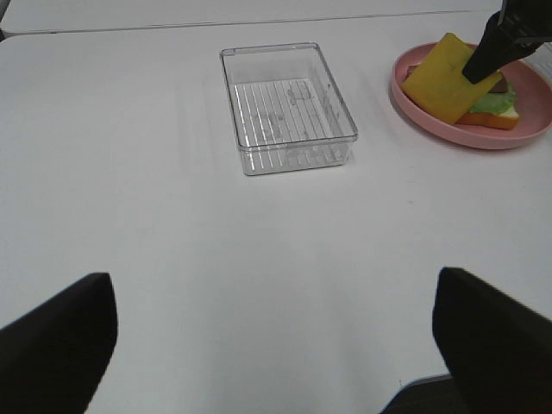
Question: Please determine how far apart the surface at x=372, y=205 and the surface at x=166, y=222 are. Answer in centimetres. Return JSON.
Answer: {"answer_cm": 21.9}

Question: How far away from the viewer does the surface at x=128, y=191 sit in centimetres? Return JSON.
Answer: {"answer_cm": 46.2}

Question: Checking: how far is the surface at x=166, y=222 from my camera right now in centimetres? Return JSON.
Answer: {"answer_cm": 43.8}

Question: What depth would a depth sensor at the camera report for the surface at x=280, y=226 in centimetres? Return JSON.
Answer: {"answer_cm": 44.1}

Question: Depth of the surface at x=277, y=148 from the viewer in centimetres? Return JSON.
Answer: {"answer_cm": 45.6}

Question: Give me the depth of the surface at x=279, y=297. Answer in centimetres. Return JSON.
Answer: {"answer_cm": 38.9}

